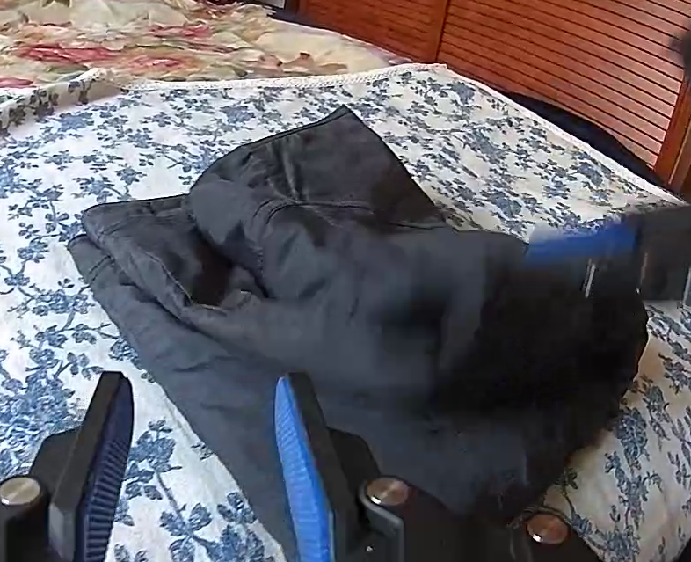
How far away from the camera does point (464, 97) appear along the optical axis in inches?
36.58

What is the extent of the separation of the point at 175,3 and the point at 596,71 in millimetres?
1198

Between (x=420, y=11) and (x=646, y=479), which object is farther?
(x=420, y=11)

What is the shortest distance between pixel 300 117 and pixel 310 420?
70.4cm

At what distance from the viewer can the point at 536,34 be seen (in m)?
1.050

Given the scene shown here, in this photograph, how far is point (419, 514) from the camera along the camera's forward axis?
8.0 centimetres

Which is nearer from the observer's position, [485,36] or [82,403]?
[82,403]

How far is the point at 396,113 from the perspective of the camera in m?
0.853

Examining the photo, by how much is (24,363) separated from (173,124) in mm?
450

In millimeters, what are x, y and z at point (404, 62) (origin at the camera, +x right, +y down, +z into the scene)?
(136, -432, 1026)

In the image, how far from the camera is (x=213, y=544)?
0.655ft

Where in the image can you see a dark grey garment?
[328,299]

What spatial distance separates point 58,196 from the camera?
429 millimetres

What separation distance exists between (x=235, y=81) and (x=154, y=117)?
8.95 inches

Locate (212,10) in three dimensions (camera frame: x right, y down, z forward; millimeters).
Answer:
(-383, -852, 1510)

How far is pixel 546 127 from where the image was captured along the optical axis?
2.894ft

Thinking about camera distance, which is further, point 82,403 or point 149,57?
point 149,57

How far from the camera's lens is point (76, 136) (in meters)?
0.549
